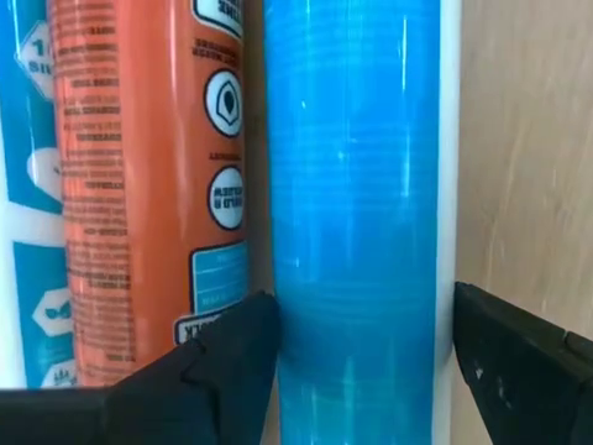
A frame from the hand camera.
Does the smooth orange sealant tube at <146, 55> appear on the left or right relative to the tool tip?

left

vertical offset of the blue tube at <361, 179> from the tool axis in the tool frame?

1.5 inches up

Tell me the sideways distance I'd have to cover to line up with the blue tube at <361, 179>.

0.1 inches to the left

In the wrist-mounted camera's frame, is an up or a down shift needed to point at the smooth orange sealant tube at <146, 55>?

up

